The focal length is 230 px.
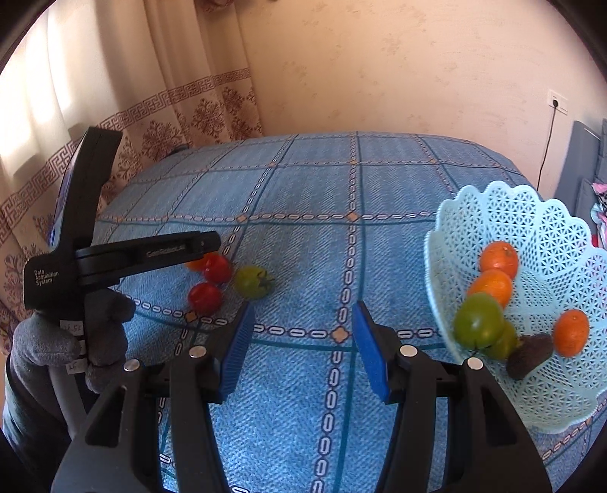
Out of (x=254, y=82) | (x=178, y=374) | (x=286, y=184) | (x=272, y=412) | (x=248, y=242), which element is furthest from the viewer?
(x=254, y=82)

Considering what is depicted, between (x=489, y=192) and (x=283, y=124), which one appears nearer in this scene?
(x=489, y=192)

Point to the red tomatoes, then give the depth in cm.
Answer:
(205, 298), 17.6 cm

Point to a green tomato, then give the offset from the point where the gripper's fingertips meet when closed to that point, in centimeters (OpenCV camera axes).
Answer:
(251, 281), offset (-4.0, -1.1, 4.9)

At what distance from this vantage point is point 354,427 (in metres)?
0.111

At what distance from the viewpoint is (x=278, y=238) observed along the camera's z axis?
236 mm

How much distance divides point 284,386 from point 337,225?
0.526 feet

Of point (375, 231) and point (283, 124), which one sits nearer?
point (375, 231)

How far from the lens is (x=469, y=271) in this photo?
16.0cm

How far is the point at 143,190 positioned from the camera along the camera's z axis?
37.8cm

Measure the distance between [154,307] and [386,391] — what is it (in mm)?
219

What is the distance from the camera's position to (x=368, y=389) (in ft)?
0.419

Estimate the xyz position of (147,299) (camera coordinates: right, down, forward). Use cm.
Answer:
(-16.0, 5.3, 20.1)

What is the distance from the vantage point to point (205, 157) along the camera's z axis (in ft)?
1.418

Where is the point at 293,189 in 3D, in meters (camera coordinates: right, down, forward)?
(-0.011, -0.075, 0.291)

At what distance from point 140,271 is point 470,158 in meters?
0.458

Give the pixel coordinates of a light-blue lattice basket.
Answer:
(531, 228)

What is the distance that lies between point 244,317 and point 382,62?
103.7 centimetres

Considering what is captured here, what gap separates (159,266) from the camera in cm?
12.3

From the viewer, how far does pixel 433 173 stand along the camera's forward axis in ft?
0.905
